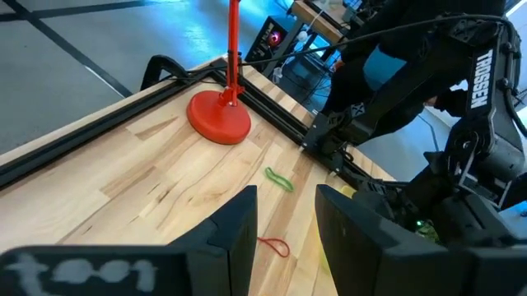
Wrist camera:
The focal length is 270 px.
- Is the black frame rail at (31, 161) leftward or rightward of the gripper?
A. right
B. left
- B
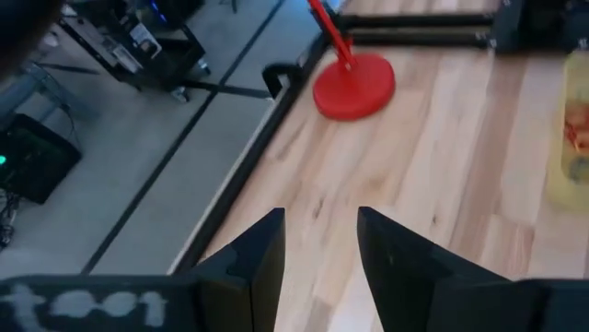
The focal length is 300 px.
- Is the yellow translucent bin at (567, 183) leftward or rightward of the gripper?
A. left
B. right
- B
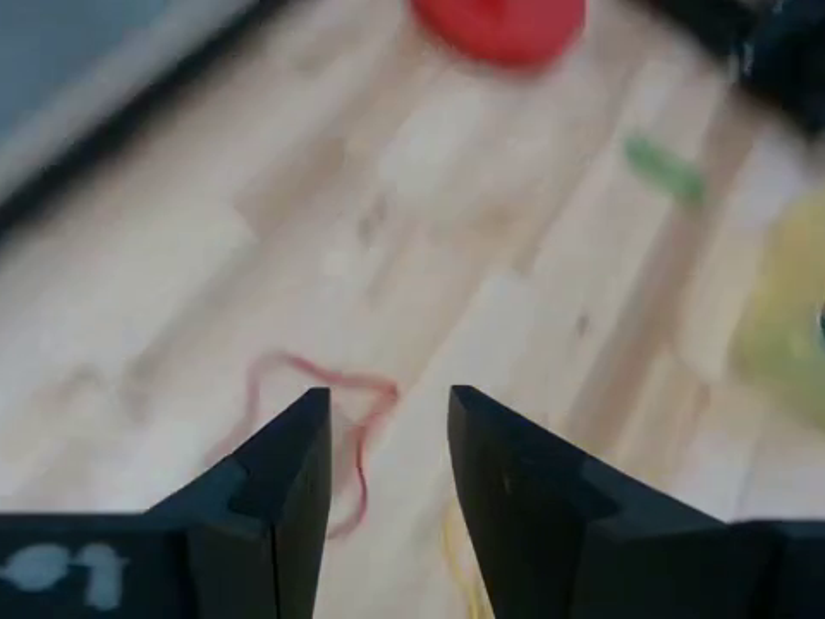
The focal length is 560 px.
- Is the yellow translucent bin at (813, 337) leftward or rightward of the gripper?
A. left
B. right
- B
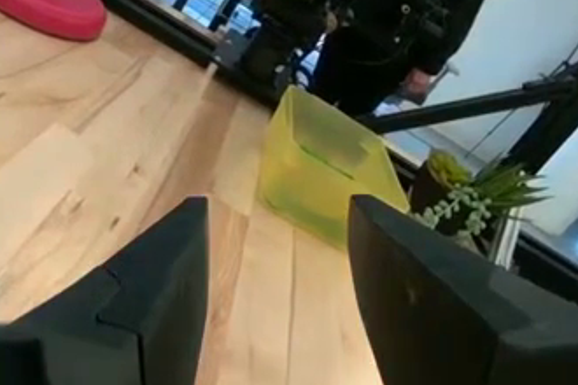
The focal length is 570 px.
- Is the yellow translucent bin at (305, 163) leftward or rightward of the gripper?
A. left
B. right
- B
